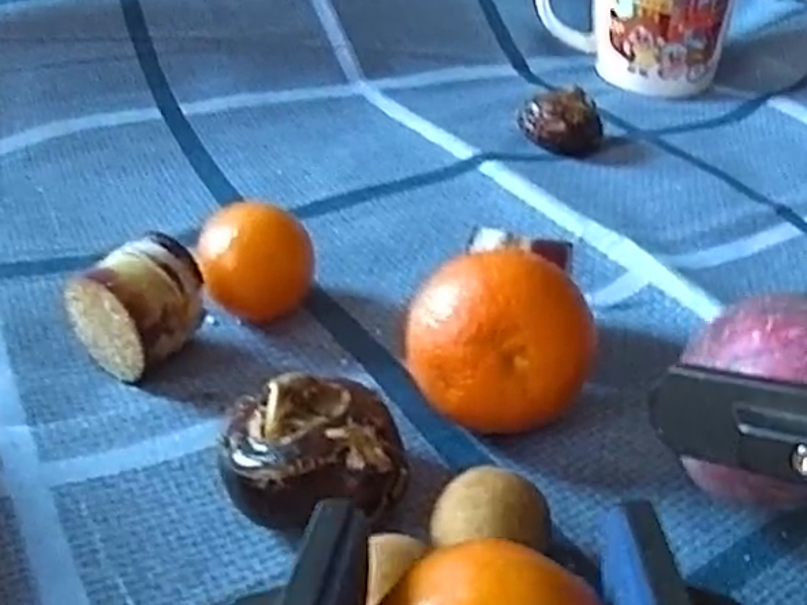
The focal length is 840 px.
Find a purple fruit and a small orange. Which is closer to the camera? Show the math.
Purple fruit: at (762, 336), depth ≈ 16.6 cm
Small orange: at (253, 250), depth ≈ 23.9 cm
Compare the depths: 16.6 < 23.9
Closer: purple fruit
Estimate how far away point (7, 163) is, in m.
0.32
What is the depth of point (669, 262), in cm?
29.2
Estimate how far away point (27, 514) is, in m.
0.17
